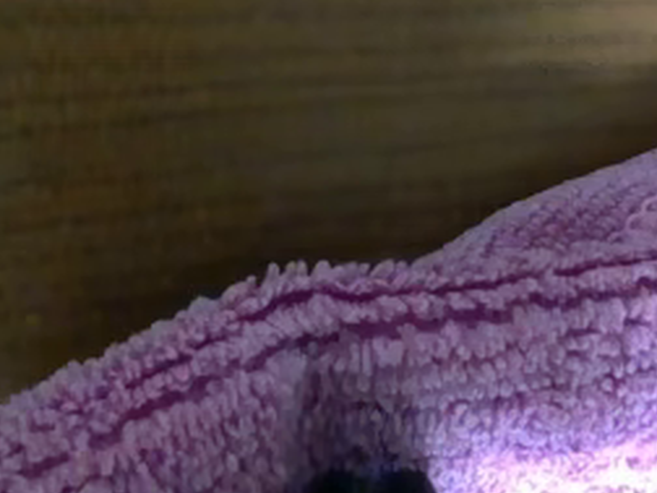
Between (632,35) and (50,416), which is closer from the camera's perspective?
(50,416)

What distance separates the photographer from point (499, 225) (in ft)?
0.332

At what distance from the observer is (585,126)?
107 mm

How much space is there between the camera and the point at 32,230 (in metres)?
0.092

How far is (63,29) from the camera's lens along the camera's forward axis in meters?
0.088

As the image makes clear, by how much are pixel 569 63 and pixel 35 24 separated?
0.206ft

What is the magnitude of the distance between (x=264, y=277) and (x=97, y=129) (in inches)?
1.00

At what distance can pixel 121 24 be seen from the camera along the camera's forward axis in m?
0.089

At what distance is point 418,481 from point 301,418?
0.046 ft

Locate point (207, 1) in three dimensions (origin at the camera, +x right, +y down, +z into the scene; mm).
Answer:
(-13, -26, 91)

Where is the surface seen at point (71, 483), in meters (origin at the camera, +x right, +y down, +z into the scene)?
(-0.025, 0.023, 0.083)

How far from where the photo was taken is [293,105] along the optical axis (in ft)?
0.317

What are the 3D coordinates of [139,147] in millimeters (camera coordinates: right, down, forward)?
(-21, -11, 93)

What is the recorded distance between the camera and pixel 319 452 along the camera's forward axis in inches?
3.60

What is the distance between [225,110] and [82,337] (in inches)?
1.19

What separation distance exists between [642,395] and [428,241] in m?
0.031

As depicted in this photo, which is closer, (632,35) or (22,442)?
(22,442)

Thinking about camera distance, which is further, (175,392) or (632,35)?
(632,35)

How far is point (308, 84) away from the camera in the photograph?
96 mm

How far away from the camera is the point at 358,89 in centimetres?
9.8

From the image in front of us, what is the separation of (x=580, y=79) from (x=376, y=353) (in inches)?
1.77
